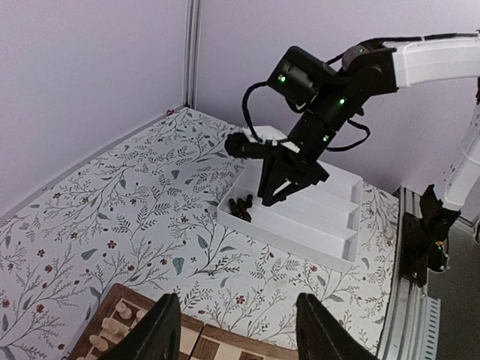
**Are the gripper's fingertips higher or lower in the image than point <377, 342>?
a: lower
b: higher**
b: higher

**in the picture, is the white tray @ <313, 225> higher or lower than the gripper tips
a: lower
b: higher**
b: higher

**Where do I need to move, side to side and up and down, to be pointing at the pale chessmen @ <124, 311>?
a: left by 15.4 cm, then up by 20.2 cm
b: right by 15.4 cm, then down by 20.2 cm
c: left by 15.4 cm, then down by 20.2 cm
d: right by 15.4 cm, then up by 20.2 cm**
c: left by 15.4 cm, then down by 20.2 cm

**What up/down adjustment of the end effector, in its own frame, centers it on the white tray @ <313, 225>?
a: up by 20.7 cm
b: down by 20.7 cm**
b: down by 20.7 cm

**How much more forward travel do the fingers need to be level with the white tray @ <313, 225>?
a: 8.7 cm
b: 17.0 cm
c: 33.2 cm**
c: 33.2 cm

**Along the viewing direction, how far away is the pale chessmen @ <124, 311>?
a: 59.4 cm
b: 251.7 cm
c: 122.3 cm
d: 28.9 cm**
d: 28.9 cm

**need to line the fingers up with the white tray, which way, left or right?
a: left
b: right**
b: right

